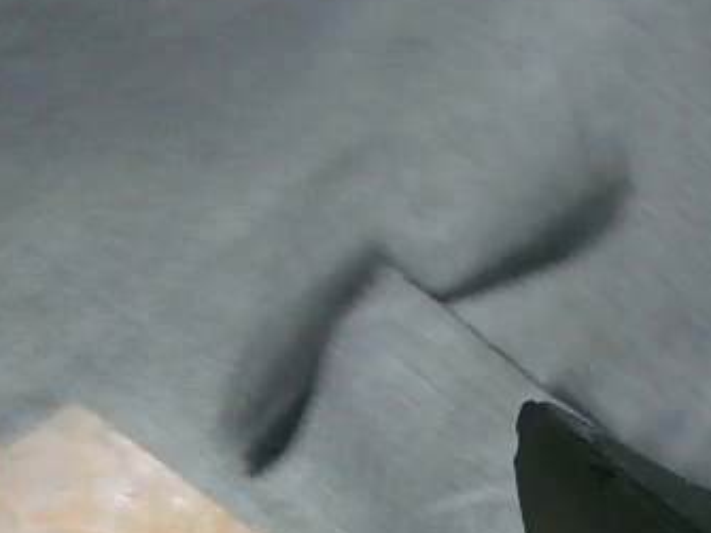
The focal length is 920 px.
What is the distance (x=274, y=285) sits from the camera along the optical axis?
0.777 feet

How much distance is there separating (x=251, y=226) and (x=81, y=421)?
6.7cm

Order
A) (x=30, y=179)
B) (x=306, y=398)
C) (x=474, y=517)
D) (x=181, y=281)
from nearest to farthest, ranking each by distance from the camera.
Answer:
(x=30, y=179), (x=181, y=281), (x=306, y=398), (x=474, y=517)

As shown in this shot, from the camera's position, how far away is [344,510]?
10.68 inches

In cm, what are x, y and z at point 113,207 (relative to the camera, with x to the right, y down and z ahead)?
(-5.8, -1.4, 21.3)

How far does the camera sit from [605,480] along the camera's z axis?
11.4cm

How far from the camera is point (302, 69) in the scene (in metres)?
0.22

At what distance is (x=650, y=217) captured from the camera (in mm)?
276

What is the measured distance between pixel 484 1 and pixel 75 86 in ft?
0.33

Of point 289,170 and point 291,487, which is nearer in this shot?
point 289,170

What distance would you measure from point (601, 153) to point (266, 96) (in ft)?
0.32

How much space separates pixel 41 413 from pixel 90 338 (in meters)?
0.02

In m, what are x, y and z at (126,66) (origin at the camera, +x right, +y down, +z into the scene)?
(-0.052, -0.045, 0.203)

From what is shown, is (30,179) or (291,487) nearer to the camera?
(30,179)

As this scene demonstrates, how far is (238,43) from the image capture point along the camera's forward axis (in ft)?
0.69

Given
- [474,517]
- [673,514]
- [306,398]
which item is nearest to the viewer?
[673,514]

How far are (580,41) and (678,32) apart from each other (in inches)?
1.19

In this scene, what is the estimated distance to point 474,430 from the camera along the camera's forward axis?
0.28 metres

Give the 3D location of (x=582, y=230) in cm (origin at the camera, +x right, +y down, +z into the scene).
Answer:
(6.3, -1.0, 26.9)

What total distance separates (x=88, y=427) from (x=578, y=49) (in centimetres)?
16.0

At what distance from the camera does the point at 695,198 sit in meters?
0.28

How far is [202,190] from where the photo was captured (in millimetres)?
220

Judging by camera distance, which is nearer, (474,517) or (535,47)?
(535,47)
